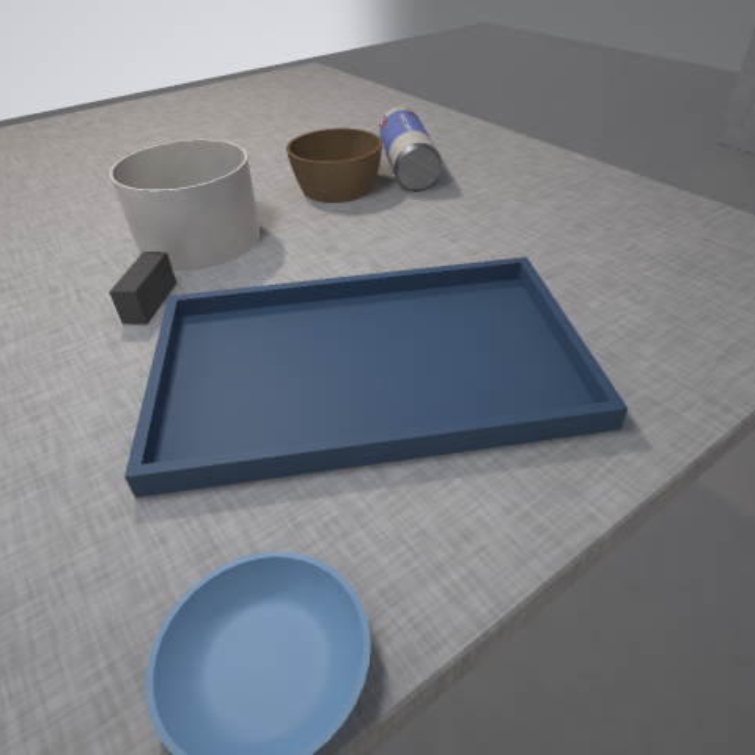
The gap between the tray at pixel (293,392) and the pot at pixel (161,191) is 7.0 cm.
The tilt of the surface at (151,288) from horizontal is 89°.
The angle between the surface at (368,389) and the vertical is 90°.
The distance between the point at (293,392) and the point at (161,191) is 22.0 cm.
